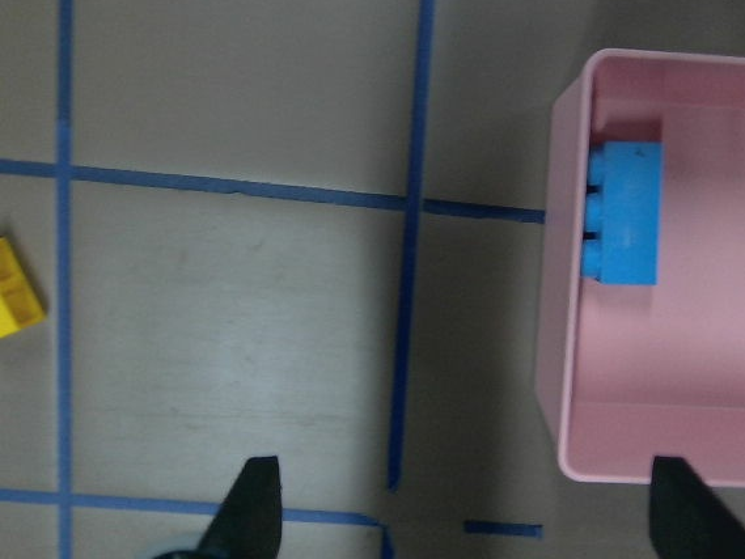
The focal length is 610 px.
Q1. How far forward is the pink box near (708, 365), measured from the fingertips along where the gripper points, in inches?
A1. 11.3 in

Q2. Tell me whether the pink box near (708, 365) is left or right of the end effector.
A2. right

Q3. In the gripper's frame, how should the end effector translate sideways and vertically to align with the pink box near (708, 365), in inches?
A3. 7.8 in right, 2.5 in down

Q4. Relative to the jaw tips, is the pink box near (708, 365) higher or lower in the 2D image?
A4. higher

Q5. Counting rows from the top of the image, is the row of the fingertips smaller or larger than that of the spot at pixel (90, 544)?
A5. smaller

